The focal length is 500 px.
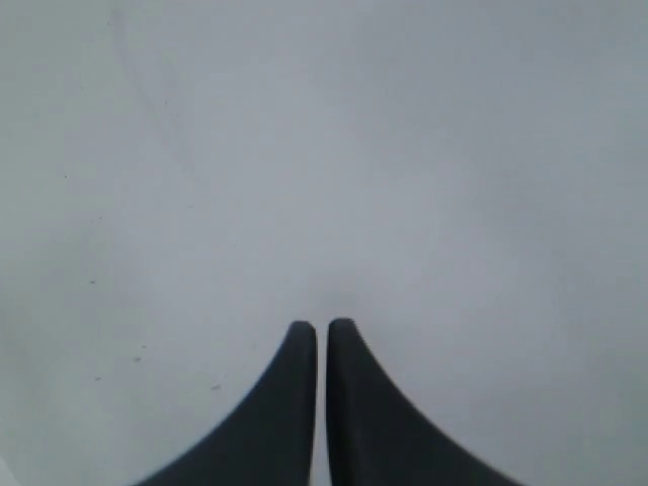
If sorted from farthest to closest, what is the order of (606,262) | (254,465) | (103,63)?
1. (103,63)
2. (606,262)
3. (254,465)

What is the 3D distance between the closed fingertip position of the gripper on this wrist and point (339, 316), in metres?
0.520

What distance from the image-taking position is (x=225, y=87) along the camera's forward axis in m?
0.624

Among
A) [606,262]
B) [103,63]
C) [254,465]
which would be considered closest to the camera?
[254,465]

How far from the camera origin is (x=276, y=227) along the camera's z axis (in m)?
0.634

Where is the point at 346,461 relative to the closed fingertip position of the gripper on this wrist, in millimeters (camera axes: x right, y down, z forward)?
(4, 0, -53)

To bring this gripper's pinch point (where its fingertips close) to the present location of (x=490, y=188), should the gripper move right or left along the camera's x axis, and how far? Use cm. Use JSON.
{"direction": "right", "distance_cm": 19.0}

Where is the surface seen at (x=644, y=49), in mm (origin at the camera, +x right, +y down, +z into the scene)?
(319, -171, 499)

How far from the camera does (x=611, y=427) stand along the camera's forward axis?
564mm

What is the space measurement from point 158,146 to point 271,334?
0.947ft

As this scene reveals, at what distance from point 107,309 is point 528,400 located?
1.862 ft

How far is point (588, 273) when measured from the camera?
1.754ft

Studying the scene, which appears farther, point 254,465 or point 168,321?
point 168,321

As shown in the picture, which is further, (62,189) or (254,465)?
(62,189)

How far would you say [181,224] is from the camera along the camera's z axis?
669 mm

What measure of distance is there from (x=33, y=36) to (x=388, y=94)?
1.581 ft

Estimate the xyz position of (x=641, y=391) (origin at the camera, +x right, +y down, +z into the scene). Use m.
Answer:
(0.346, 0.184, 0.546)

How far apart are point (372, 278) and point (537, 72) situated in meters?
0.293

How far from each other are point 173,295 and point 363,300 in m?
0.265

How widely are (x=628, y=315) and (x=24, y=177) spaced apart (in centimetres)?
77.8

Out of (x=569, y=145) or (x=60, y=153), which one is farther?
(x=60, y=153)

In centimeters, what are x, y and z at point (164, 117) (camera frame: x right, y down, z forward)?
(-20.4, -13.4, 64.9)

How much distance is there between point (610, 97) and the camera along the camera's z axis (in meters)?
0.520

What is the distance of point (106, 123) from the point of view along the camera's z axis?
667 mm

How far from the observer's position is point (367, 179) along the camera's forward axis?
59.6cm

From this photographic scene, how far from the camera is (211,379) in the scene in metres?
0.690

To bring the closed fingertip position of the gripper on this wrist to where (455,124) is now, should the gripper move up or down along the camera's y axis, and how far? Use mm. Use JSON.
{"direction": "up", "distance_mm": 142}
